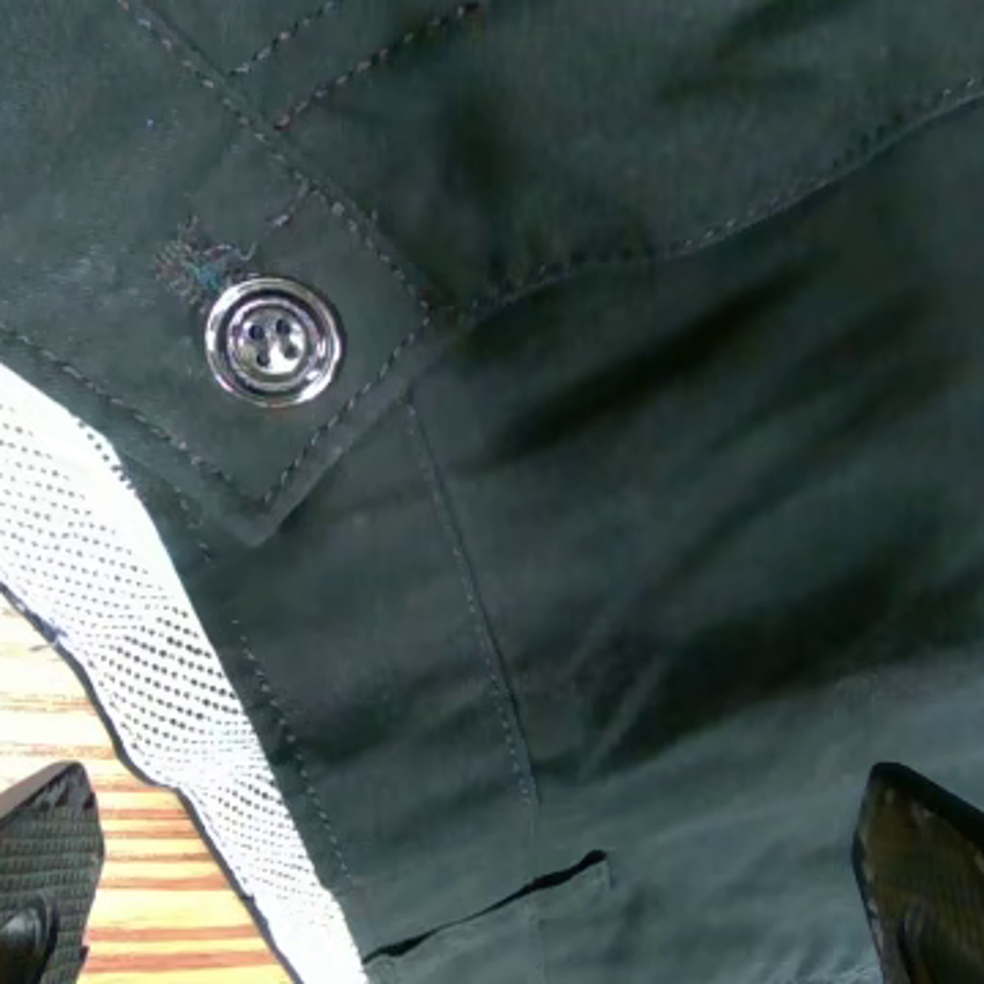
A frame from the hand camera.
**Distance from camera: which is greater, the metal button or the black garment?**
the black garment

